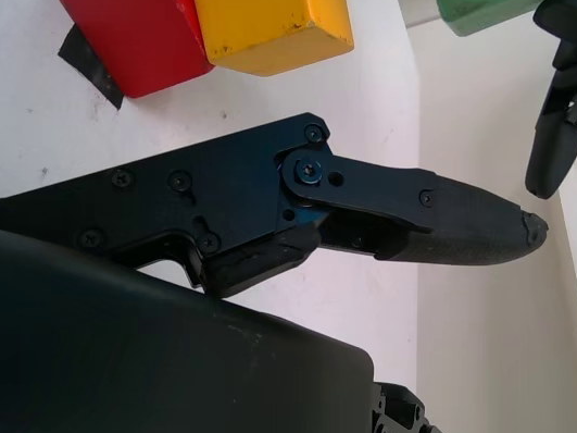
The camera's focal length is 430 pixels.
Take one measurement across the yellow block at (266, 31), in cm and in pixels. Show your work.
Real span ~ 5.8 cm
Edges: (202, 31), (351, 31)
Span in pixels = 351 - 202 = 149 px
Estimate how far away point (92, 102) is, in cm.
16.8
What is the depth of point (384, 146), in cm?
56.1
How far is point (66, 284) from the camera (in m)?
0.054
